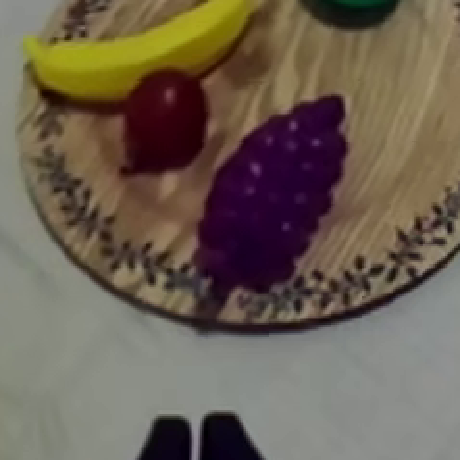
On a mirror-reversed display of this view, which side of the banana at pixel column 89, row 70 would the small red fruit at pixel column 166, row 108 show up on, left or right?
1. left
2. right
1

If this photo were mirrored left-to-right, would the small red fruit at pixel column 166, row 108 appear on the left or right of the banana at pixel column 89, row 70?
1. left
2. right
1

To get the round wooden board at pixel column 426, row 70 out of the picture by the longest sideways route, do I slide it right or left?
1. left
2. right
1

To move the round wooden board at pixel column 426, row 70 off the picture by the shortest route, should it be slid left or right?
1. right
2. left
1

